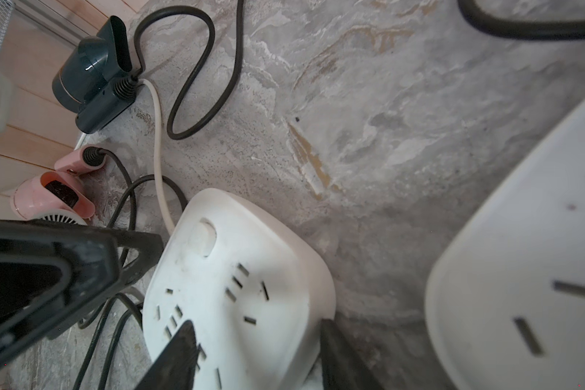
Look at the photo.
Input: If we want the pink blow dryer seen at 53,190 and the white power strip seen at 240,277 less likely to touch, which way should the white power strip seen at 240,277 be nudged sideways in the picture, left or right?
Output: Right
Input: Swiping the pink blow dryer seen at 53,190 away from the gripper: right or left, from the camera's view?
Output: Left
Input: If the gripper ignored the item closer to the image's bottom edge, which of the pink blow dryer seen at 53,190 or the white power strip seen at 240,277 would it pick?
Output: The pink blow dryer
